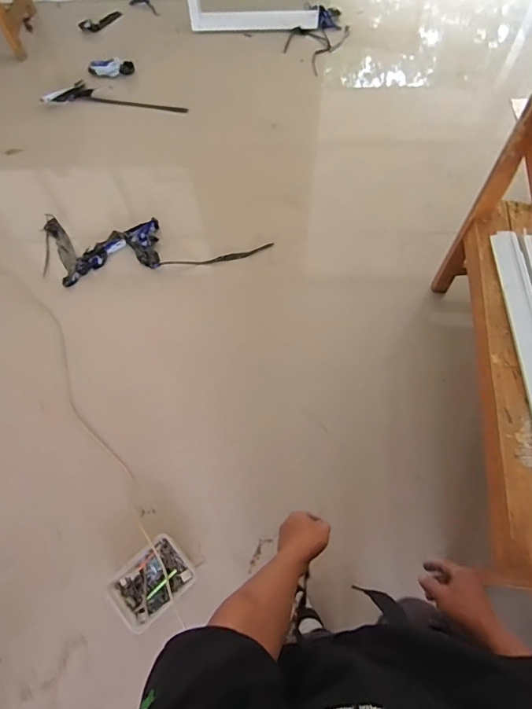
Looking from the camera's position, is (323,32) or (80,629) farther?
(323,32)

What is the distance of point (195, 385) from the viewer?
5.564ft

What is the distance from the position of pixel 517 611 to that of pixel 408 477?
0.50 metres

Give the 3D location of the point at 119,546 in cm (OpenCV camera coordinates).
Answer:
(-45.3, 59.4, 140.2)

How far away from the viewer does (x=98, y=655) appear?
129.2cm

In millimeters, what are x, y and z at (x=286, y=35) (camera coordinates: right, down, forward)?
(109, -1661, 2363)

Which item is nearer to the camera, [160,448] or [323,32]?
[160,448]

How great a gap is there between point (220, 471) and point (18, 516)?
0.64 meters

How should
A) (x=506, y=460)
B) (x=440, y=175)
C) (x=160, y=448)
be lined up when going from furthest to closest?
(x=440, y=175) → (x=160, y=448) → (x=506, y=460)

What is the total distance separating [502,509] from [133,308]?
4.479 feet

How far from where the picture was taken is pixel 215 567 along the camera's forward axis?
1364 mm

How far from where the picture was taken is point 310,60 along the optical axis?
2274 millimetres

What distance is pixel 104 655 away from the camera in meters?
1.30

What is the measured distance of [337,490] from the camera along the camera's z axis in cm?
156.5

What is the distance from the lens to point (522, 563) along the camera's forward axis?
0.98 meters

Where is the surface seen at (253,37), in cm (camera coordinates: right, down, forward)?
(-6.4, -167.1, 238.9)

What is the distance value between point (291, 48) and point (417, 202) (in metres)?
1.16

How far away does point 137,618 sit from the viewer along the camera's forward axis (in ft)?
4.17

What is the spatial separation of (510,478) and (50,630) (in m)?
1.31

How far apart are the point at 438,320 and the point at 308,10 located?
1.72 metres

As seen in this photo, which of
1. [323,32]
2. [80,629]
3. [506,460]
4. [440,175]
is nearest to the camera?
[506,460]

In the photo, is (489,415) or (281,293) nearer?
(489,415)

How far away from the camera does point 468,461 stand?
140.4 cm
